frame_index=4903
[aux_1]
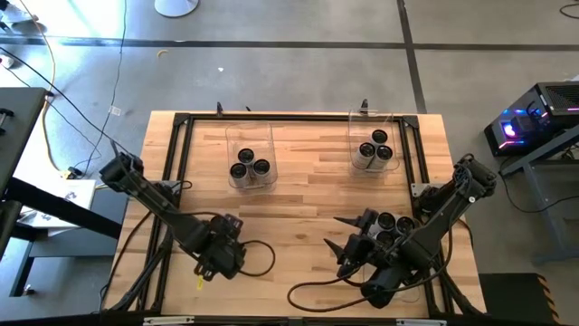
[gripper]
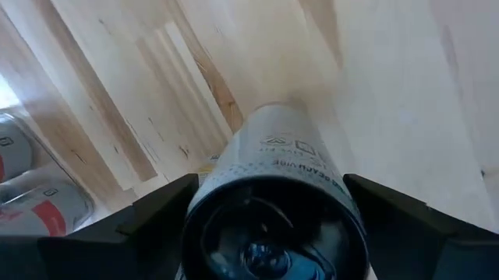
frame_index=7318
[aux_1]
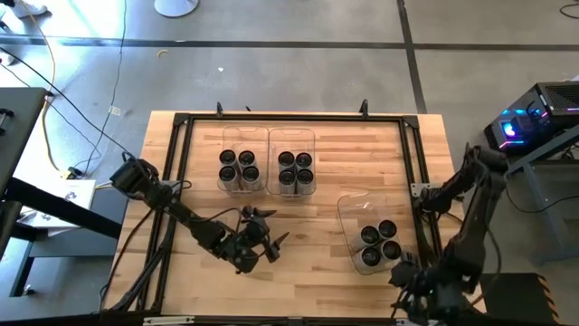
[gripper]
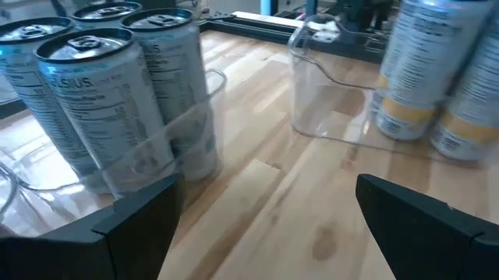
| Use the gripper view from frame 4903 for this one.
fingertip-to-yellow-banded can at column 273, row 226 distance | 38 mm |
